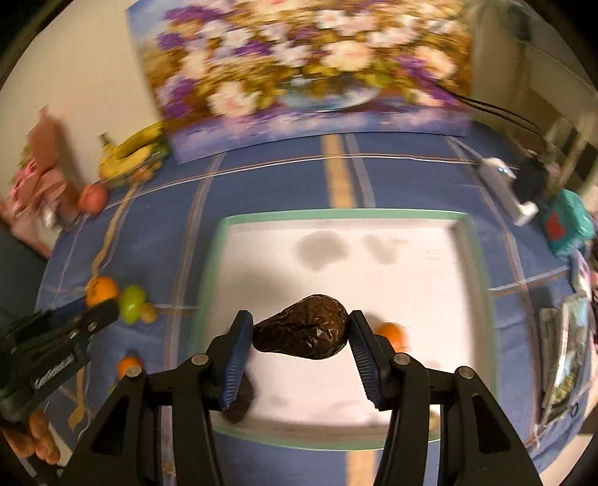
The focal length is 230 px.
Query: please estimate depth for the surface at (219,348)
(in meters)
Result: 0.079
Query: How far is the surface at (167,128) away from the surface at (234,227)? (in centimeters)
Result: 27.7
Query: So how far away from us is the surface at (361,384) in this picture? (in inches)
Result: 6.9
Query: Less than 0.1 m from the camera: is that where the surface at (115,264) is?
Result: No.
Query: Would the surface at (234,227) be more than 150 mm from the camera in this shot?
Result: Yes.
